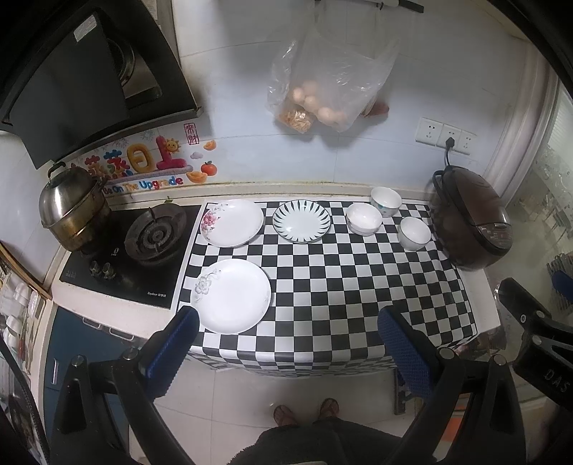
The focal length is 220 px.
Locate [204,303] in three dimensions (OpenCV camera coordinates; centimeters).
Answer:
(-21.9, 15.7, 52.4)

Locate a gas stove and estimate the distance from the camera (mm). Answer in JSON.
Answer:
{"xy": [152, 236], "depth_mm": 639}

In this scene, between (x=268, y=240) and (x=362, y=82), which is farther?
(x=268, y=240)

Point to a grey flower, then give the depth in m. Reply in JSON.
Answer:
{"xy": [232, 295], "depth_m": 0.543}

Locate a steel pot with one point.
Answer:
(72, 211)

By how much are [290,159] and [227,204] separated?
0.264 meters

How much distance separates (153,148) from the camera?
24.66 inches

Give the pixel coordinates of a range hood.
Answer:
[72, 78]

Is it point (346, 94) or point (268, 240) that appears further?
point (268, 240)

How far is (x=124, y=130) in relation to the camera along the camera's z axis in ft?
1.510

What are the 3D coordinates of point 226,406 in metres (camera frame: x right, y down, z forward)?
(-0.355, 0.914, 0.956)

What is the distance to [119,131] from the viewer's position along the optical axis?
46.1 centimetres

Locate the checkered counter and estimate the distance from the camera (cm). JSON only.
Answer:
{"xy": [340, 286], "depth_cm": 55.8}

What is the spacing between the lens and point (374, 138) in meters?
0.606

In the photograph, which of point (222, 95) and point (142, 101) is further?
point (222, 95)

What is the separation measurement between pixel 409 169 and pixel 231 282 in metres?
0.698

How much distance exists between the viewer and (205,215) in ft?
2.308

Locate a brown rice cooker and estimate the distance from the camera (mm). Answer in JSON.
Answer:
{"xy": [469, 218], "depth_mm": 455}

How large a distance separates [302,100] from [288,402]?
1324 millimetres

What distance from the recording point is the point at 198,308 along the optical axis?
0.510m

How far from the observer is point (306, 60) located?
0.388m

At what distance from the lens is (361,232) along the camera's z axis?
0.645 m

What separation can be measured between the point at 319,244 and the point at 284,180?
0.887ft
